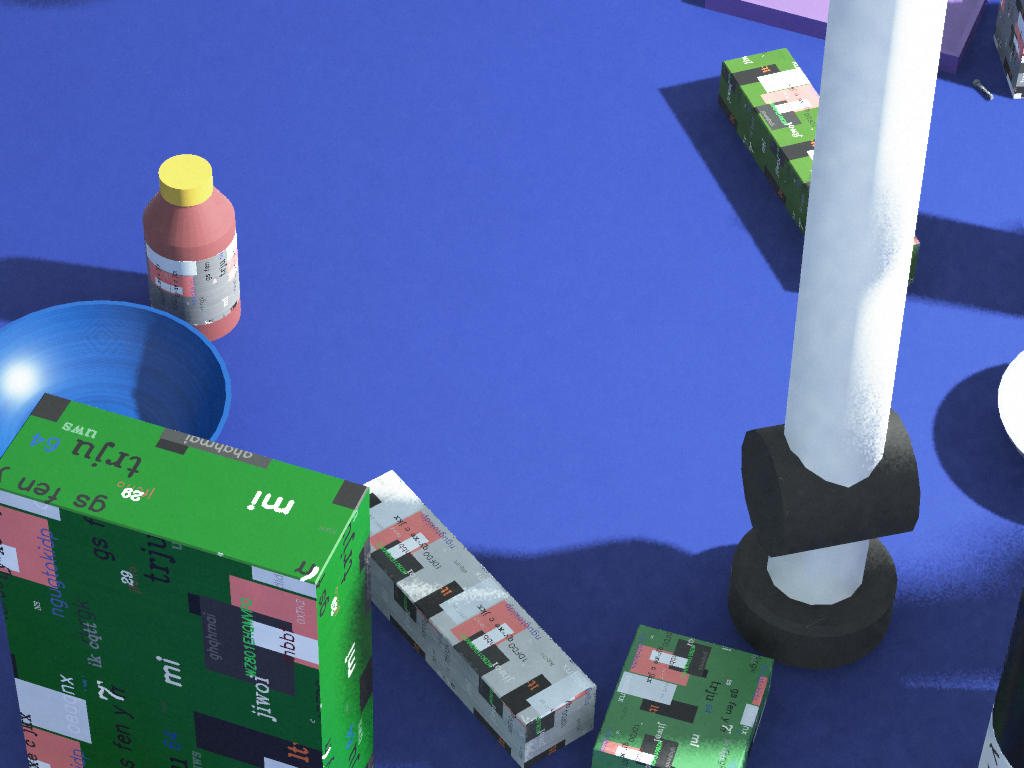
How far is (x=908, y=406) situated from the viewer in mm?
1584

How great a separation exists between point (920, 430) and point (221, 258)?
1.360 feet

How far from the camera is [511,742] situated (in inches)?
54.81

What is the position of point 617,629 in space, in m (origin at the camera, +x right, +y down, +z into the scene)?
(0.057, 0.132, 1.462)

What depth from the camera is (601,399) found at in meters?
1.581

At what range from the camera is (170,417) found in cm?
155.3

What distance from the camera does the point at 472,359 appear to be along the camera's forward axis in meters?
1.601

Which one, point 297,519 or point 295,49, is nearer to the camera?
point 297,519

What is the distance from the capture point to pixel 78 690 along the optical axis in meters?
1.319

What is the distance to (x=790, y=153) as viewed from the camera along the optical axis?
5.525ft

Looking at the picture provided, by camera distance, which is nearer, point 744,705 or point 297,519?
point 297,519

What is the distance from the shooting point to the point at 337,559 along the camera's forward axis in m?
1.217

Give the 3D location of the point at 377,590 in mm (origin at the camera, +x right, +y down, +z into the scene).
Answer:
(-72, 110, 1456)

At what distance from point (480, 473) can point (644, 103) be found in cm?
34.4

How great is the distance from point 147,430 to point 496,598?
0.250 m

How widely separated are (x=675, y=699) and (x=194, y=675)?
0.858ft

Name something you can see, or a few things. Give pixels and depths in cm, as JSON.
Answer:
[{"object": "box", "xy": [473, 629], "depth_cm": 141.0}]
